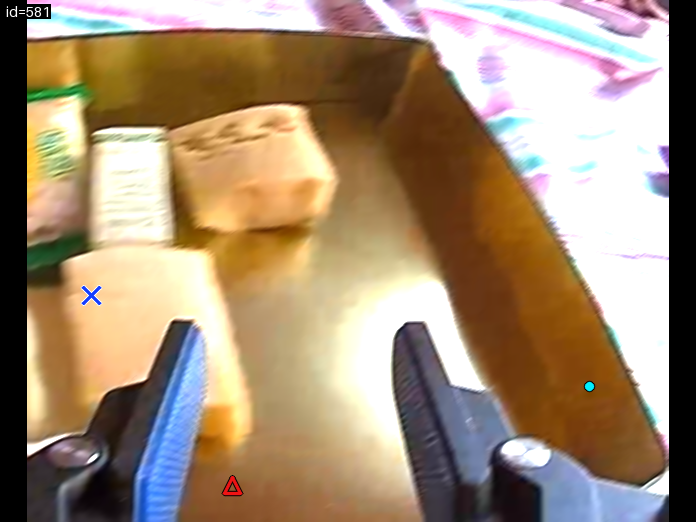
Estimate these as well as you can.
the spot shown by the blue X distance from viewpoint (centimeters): 20.3
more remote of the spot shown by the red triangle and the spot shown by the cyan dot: spot shown by the cyan dot
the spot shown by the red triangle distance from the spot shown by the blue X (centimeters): 8.9
